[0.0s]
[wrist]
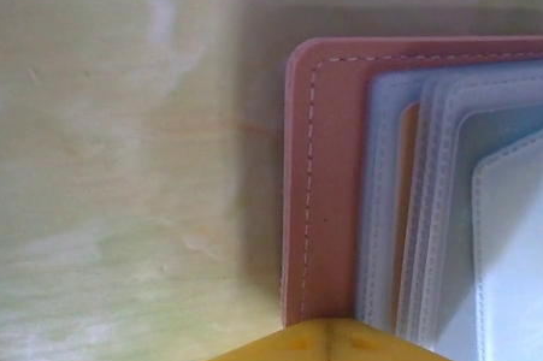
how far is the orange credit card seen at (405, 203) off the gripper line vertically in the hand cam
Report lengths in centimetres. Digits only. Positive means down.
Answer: -3
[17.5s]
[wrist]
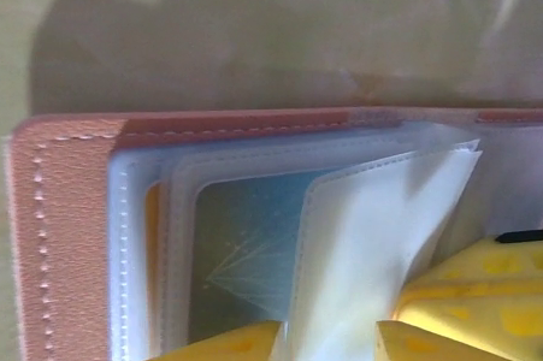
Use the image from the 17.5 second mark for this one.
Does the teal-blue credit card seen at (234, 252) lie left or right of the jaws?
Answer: left
